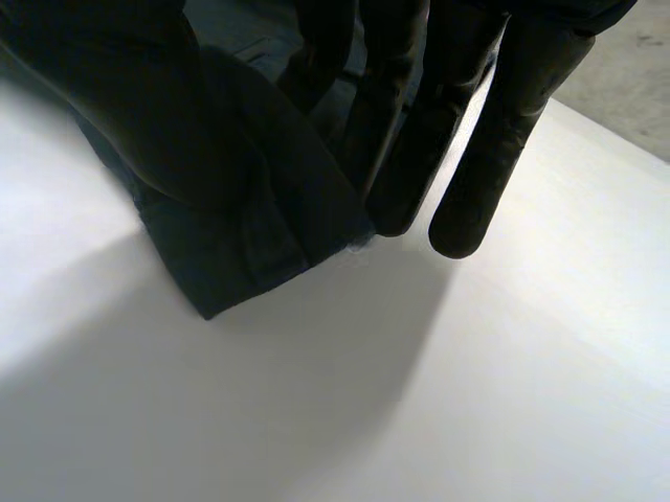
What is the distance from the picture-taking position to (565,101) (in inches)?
23.32

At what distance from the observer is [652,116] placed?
0.55 m

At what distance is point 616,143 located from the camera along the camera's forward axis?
55.9cm

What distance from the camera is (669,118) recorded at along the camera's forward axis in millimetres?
547

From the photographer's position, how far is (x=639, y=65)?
537 mm

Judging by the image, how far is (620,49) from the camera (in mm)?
538
